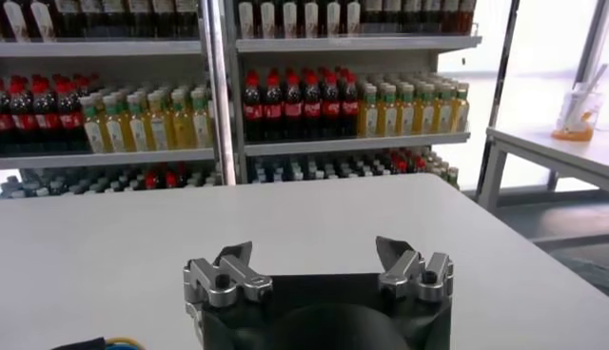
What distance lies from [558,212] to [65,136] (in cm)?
275.2

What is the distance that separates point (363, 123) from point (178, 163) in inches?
30.10

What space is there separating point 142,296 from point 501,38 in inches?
77.00

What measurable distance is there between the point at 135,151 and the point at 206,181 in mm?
269

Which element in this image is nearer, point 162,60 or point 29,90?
point 29,90

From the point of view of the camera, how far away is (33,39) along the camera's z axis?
39.20 inches

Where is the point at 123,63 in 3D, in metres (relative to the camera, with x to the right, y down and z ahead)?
(-0.769, -0.479, 1.300)

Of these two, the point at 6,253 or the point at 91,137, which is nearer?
the point at 6,253

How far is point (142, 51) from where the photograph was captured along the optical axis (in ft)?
3.33

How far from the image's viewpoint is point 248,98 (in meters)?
1.10

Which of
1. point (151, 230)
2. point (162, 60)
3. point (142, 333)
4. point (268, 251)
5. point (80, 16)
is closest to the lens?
point (142, 333)

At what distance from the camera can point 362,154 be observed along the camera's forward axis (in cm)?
146.1

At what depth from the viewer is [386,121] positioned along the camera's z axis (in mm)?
1193

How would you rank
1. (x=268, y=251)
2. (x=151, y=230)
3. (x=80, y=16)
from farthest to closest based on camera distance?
(x=80, y=16) > (x=151, y=230) > (x=268, y=251)

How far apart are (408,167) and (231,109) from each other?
0.73 m

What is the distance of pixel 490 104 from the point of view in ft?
5.82

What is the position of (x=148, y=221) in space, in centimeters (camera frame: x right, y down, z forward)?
(-26.1, 6.9, 51.5)

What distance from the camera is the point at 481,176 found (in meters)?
1.23

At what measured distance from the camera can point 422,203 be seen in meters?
0.56

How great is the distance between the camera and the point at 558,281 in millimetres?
372

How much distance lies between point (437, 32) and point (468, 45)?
0.12m

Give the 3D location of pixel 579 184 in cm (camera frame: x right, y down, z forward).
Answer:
(194.5, 4.5, 223.8)
